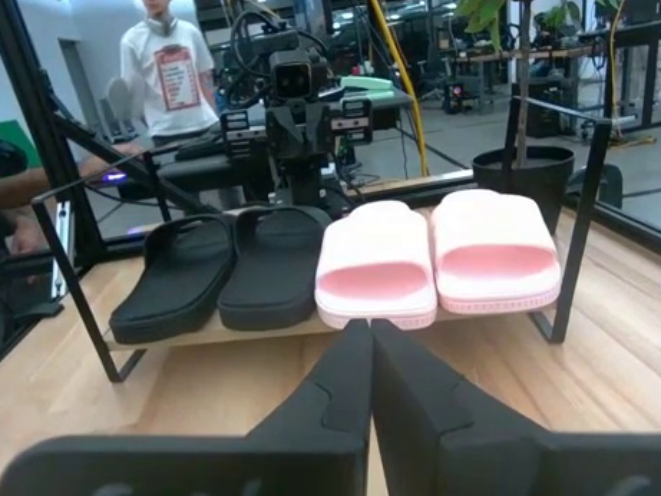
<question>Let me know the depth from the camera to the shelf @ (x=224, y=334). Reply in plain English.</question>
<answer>The depth is 396 millimetres.</answer>
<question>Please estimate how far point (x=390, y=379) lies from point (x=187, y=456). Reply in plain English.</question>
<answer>approx 56 millimetres</answer>
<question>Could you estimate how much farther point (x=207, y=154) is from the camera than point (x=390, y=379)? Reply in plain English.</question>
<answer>About 1069 millimetres further away.</answer>
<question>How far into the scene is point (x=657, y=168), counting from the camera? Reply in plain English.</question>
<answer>Depth: 3476 millimetres.</answer>
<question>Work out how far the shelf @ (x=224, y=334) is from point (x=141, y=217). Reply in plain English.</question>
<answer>roughly 594 millimetres</answer>
